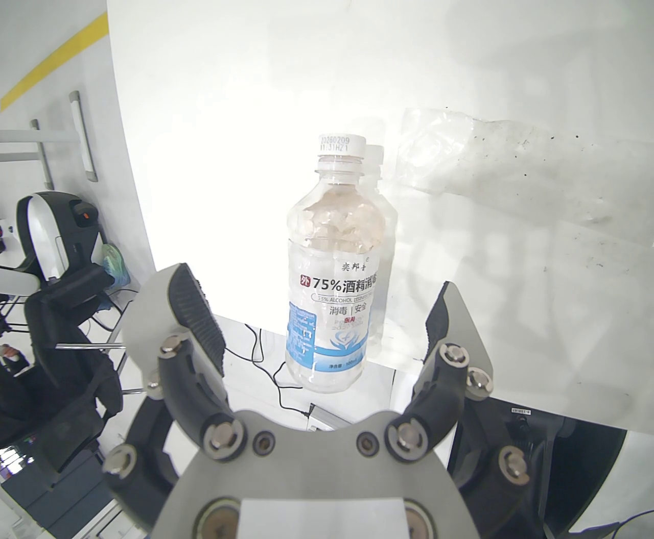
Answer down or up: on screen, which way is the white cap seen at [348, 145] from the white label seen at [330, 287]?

up

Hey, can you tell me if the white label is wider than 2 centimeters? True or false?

true

